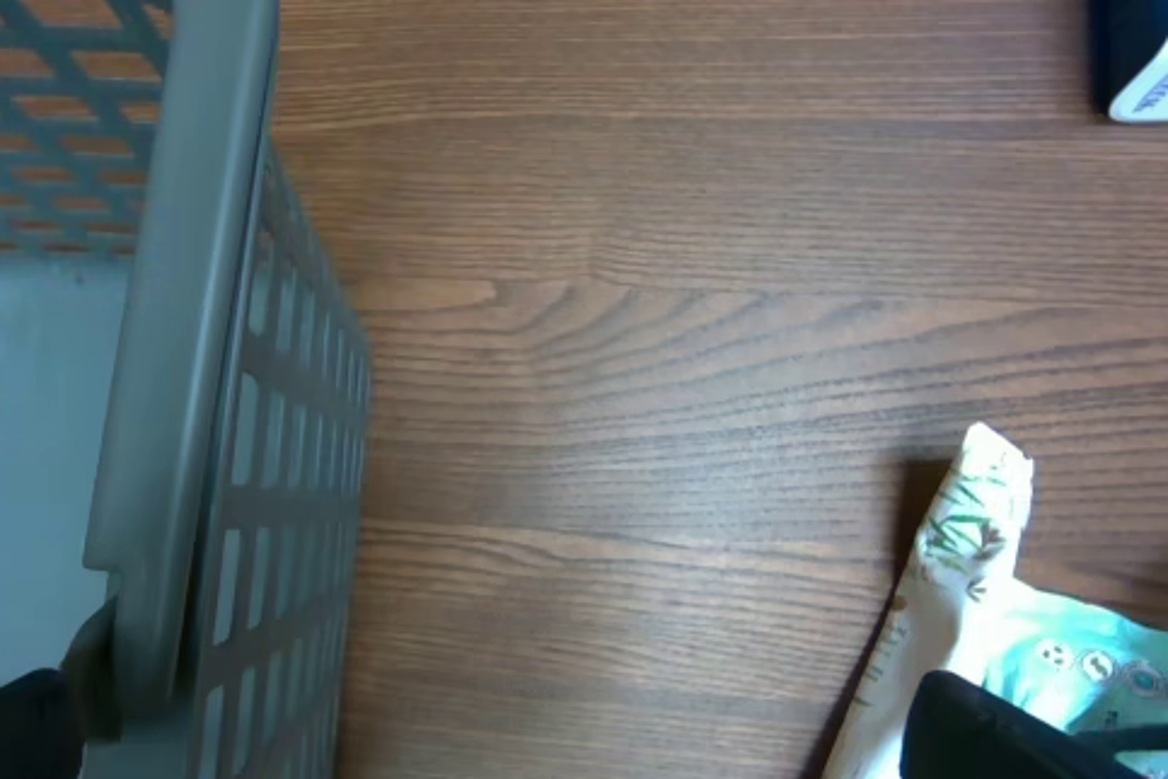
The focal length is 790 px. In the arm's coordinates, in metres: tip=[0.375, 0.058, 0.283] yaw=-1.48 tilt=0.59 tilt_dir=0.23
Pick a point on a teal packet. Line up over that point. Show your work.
Teal packet: at (1099, 673)
Spot straight below the gripper: (531, 583)
Offset right in the image ≈ 0.234 m
Offset up in the image ≈ -0.032 m
Image right, in the arm's axes = (cos(yaw), sin(yaw)) = (cos(-1.48), sin(-1.48)) = (0.091, -0.996)
Image up, in the arm's axes = (-sin(yaw), cos(yaw)) = (0.996, 0.091)
Move = offset right × image right + offset up × image up = 0.234 × (0.091, -0.996) + (-0.032) × (0.996, 0.091) = (-0.011, -0.236) m
Target = tip + move = (0.375, 0.058) + (-0.011, -0.236) = (0.364, -0.178) m
Distance to move = √((-0.011)² + (-0.236)²) = 0.236 m
Lined up already (within 0.02 m)? 0.236 ≥ 0.02, so no
